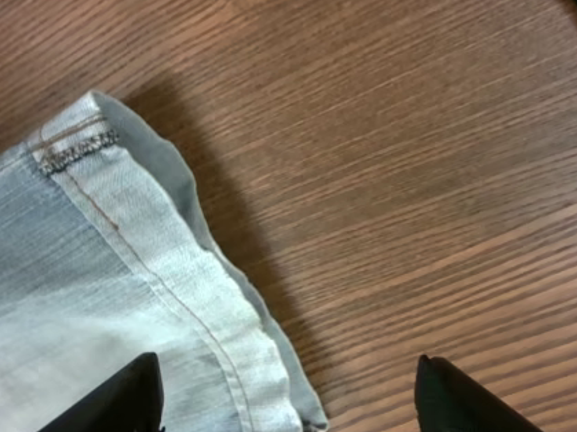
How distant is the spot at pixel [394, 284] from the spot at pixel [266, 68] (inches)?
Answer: 4.1 inches
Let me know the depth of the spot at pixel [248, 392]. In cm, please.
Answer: 20.4 centimeters
